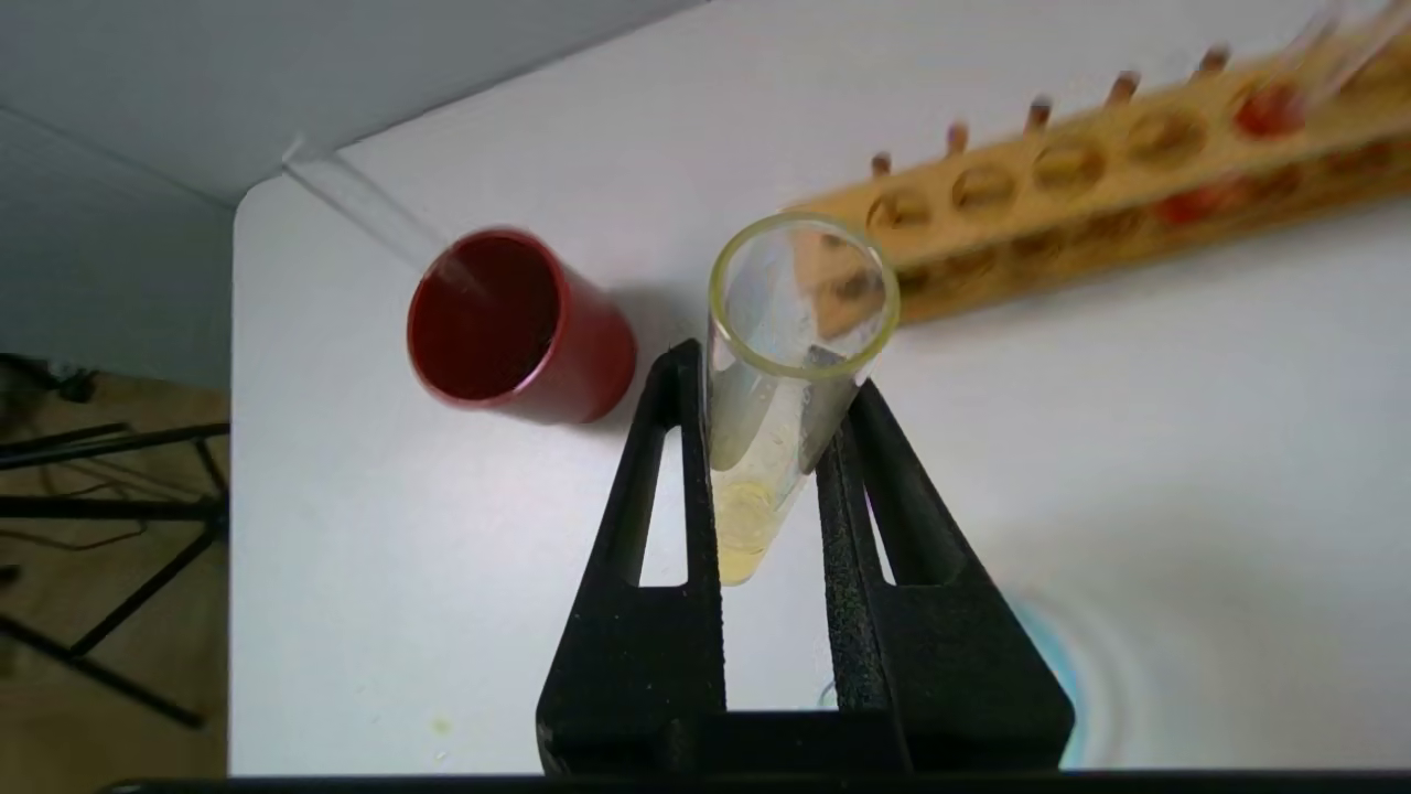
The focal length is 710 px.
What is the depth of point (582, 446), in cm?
38.4
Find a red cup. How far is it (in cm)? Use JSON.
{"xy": [521, 345], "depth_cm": 38.9}
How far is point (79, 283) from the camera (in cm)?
62.2
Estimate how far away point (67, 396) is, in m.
1.738
